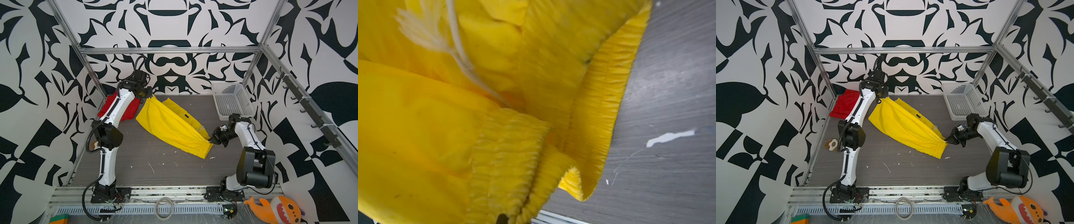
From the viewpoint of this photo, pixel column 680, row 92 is 13.1 cm away.
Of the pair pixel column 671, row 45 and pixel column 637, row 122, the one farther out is pixel column 637, row 122.
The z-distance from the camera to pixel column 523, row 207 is 8.5 cm.
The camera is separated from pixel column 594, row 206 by 27.1 cm.
